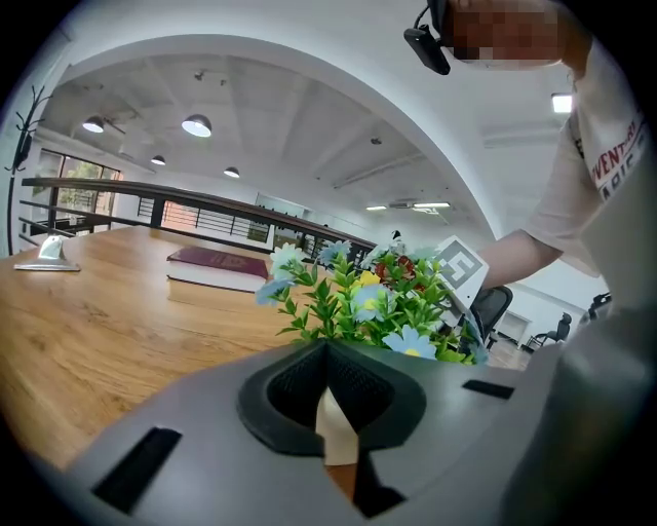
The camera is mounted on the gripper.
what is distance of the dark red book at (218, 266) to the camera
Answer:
Around 29.8 cm
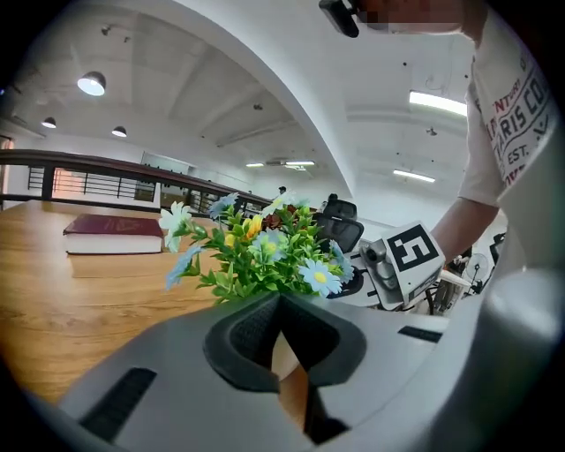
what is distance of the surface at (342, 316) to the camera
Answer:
Around 6.2 cm
